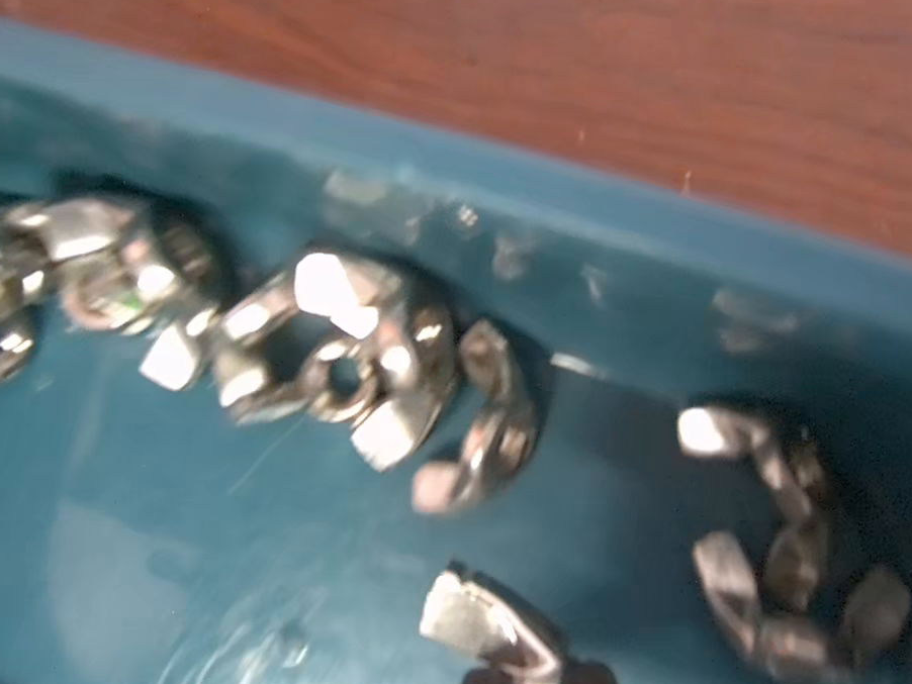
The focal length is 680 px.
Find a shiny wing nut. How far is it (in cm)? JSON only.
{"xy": [453, 484], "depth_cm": 12.5}
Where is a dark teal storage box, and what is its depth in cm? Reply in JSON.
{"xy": [8, 657], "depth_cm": 14.4}
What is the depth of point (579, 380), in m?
0.124
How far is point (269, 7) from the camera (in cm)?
14.8
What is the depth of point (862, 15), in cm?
12.4
